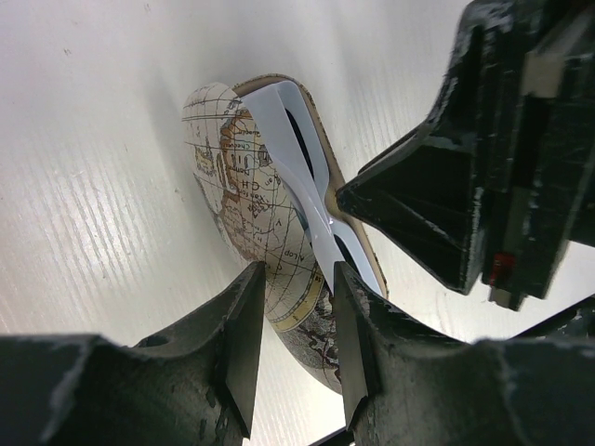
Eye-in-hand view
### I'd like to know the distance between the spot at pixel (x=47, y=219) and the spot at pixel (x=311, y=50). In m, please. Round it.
It's about 0.16 m.

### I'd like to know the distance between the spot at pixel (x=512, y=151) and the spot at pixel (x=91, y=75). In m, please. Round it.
It's about 0.18 m.

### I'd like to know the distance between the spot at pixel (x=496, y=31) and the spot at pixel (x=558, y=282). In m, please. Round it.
It's about 0.30 m.

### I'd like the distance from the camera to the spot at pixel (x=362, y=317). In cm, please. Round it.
I'd say 9 cm.

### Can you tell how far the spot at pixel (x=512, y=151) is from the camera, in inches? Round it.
Somewhere near 4 in.

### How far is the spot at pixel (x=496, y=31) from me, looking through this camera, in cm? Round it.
Around 8 cm.

